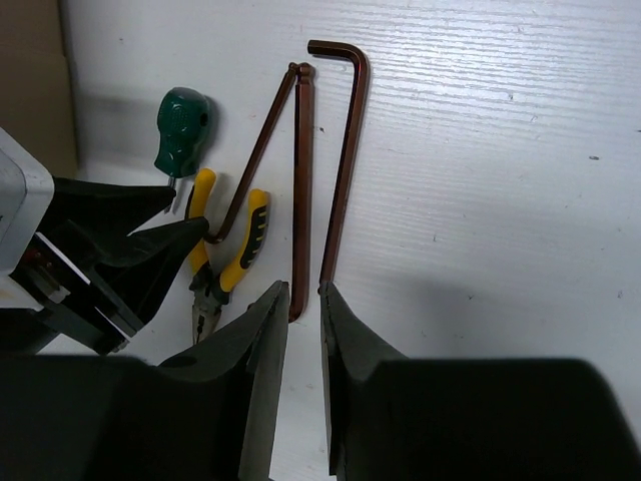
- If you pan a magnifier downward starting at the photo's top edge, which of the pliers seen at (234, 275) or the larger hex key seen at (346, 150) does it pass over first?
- the larger hex key
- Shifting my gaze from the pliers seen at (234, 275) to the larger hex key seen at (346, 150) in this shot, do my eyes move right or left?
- right
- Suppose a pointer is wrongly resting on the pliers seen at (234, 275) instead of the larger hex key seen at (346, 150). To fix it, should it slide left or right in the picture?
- right
